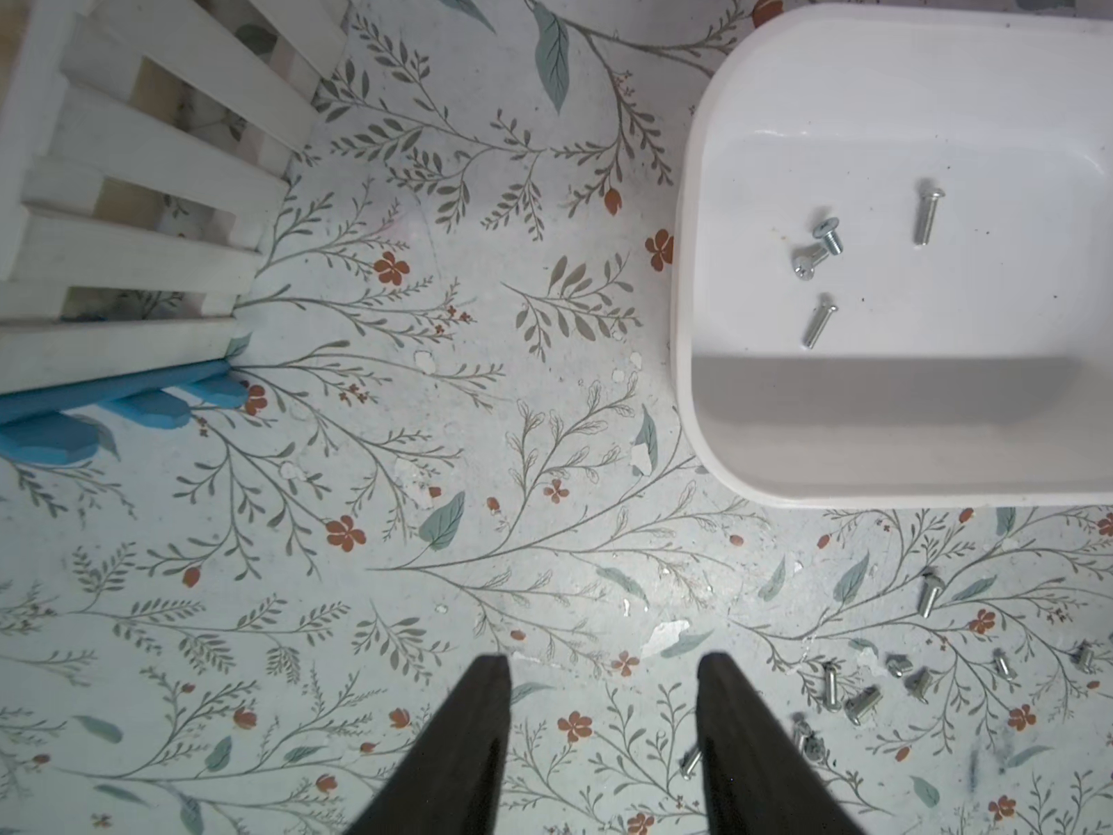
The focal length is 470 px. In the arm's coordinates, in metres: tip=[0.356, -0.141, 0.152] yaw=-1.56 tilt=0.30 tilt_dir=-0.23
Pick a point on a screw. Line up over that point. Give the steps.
Screw: pixel (933, 193)
Going straight down, the gripper lands at: (595, 464)
Error right in the picture ≈ 0.157 m
Error up in the picture ≈ 0.122 m
Picture right, in the arm's axes = (cos(yaw), sin(yaw)) = (cos(-1.56), sin(-1.56)) = (0.011, -1.000)
Picture up, in the arm's axes = (-sin(yaw), cos(yaw)) = (1.000, 0.011)
Move = error right × picture right + error up × picture up = 0.157 × (0.011, -1.000) + 0.122 × (1.000, 0.011) = (0.124, -0.156) m
Target = tip + move = (0.356, -0.141) + (0.124, -0.156) = (0.480, -0.297) m
Length of the move = √(0.124² + (-0.156)²) = 0.199 m
Already lined up (within 0.02 m)? 0.199 ≥ 0.02, so no
